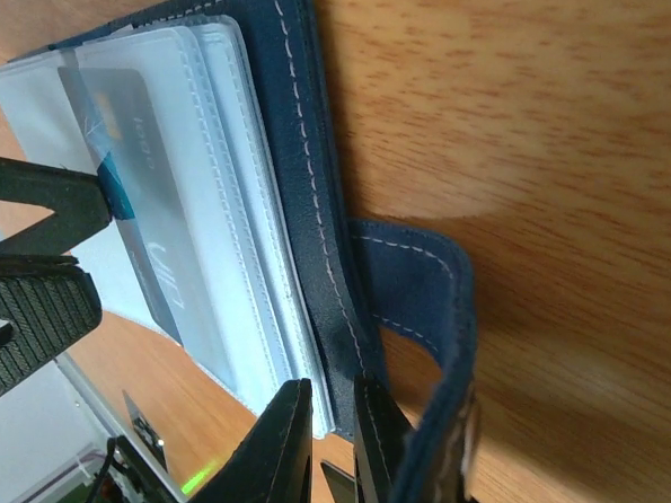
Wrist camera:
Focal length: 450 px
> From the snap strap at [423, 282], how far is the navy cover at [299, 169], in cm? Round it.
About 3 cm
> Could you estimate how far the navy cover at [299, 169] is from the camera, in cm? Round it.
About 7 cm
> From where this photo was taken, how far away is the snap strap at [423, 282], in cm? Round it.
About 7 cm
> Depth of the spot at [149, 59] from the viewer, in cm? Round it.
About 8 cm
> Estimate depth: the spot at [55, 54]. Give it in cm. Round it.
About 11 cm
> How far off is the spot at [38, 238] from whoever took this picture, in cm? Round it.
About 13 cm
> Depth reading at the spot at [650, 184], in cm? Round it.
About 5 cm
